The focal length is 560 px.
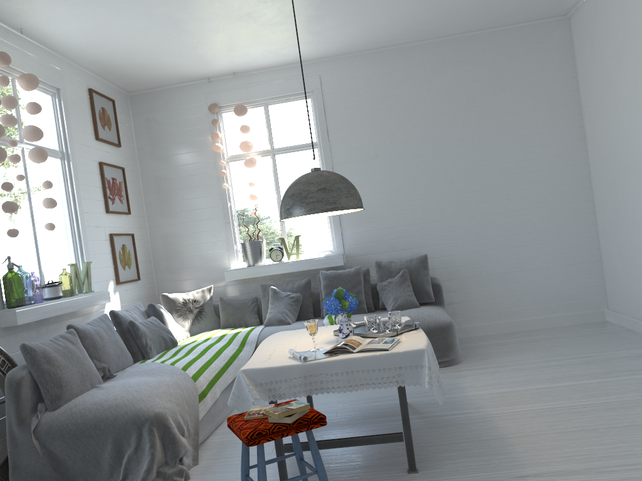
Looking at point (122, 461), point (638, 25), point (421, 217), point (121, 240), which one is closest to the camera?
point (122, 461)

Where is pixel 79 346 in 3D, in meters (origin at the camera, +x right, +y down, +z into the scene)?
(-1.86, 0.74, 4.29)

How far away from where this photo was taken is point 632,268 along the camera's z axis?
19.2 feet

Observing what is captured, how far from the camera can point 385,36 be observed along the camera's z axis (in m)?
6.47

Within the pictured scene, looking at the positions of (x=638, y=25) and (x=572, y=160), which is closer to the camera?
(x=638, y=25)

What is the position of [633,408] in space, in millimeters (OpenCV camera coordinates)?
(2115, 1067, 3761)

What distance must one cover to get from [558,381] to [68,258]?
4652mm

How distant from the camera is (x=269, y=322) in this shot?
6.26m

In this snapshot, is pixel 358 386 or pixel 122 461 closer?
pixel 358 386

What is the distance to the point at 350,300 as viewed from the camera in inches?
150

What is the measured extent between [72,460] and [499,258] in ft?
16.8

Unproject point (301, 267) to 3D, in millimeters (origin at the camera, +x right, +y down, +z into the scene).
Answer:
(-233, 202, 6782)

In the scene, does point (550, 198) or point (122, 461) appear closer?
point (122, 461)

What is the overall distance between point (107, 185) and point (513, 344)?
192 inches

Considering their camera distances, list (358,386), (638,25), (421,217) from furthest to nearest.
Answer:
(421,217), (638,25), (358,386)

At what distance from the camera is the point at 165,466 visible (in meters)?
3.56

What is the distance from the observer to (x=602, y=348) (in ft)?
17.7

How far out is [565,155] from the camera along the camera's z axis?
669cm

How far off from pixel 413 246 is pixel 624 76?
287 cm

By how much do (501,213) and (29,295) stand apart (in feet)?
37.3

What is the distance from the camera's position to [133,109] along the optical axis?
7.26m

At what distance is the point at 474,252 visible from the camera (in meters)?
6.84

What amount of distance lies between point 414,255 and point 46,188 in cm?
415
